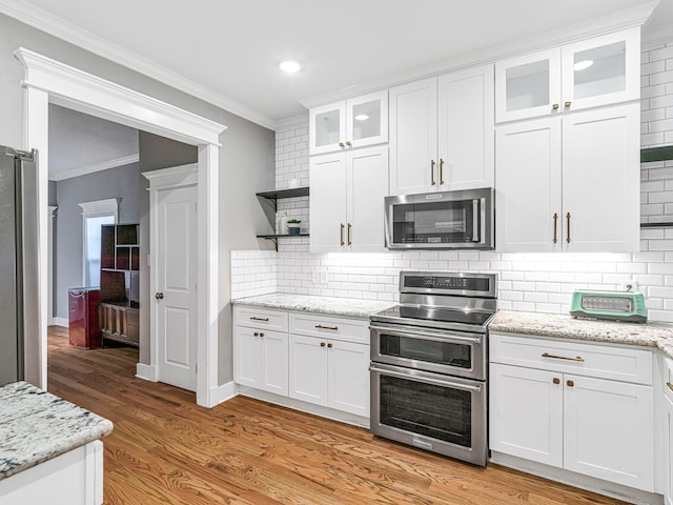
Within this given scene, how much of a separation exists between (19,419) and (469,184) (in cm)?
266

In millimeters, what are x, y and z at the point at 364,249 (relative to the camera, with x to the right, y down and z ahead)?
(231, -22, 3150)

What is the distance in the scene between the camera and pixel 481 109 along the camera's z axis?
2664 mm

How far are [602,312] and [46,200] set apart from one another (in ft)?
11.1

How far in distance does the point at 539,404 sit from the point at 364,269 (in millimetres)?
1745

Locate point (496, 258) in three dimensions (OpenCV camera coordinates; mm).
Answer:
(1224, 44, 2896)

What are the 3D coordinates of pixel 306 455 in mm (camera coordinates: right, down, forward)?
(-202, 1364, 2557)

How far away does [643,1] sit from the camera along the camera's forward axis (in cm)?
212

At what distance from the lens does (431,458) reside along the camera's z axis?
249cm

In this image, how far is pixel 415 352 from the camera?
258cm

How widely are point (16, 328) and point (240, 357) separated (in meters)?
2.12

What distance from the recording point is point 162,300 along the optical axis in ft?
13.0

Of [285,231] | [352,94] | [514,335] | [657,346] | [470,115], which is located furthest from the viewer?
[285,231]

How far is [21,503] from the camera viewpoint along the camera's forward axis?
39.1 inches

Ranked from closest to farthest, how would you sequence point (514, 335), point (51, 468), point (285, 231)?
point (51, 468) → point (514, 335) → point (285, 231)

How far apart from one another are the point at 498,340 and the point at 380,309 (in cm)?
93

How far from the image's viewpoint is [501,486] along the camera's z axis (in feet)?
7.19

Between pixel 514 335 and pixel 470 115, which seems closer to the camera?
pixel 514 335

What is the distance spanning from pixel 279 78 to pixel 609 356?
2911 mm

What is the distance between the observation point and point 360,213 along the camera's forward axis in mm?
3160

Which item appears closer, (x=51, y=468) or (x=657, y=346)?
(x=51, y=468)

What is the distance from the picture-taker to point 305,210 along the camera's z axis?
389 centimetres

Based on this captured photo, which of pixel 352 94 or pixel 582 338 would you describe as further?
pixel 352 94
